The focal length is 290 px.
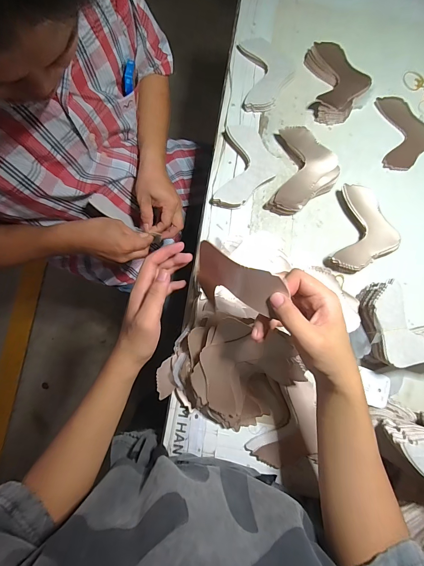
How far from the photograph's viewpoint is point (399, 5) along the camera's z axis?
641 mm

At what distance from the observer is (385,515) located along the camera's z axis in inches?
11.98

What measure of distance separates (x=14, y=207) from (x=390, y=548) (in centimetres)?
65.4

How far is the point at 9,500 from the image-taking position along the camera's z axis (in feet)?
0.98

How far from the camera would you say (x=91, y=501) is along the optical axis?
304 millimetres

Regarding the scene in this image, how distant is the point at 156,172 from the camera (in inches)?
21.33

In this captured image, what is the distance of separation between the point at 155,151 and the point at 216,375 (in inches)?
16.71

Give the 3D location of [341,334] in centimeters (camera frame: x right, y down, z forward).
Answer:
(13.4, 5.3, 30.5)

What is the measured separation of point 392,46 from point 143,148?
564 mm

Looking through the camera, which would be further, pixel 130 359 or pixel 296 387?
pixel 296 387

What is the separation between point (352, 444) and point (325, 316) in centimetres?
13.7

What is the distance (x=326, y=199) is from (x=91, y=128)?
0.43 metres

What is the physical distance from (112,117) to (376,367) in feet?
1.99

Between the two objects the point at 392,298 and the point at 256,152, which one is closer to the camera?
the point at 392,298

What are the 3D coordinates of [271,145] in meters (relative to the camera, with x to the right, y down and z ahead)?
(0.116, -0.268, 0.572)

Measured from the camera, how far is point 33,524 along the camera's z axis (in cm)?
29.6

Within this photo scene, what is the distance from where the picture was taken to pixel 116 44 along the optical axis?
46.6cm

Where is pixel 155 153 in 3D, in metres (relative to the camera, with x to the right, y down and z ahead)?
(-0.108, -0.248, 0.560)

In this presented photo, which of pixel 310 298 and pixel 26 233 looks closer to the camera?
pixel 310 298

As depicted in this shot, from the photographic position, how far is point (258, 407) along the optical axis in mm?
481

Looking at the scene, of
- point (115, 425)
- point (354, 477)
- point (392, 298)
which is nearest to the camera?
point (354, 477)

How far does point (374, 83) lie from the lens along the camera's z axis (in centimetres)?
60.0

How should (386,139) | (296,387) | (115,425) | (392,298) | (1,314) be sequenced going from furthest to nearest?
(1,314) → (386,139) → (296,387) → (392,298) → (115,425)
